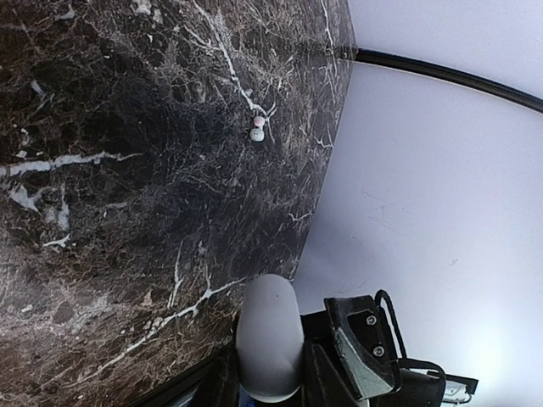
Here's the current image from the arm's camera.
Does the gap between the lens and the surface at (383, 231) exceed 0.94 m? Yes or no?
no
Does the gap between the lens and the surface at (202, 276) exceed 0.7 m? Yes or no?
no
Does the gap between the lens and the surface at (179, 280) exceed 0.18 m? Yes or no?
yes
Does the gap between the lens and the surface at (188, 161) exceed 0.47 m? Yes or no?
no
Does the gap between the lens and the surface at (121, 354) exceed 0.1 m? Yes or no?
yes
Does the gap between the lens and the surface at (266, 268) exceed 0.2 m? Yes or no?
yes
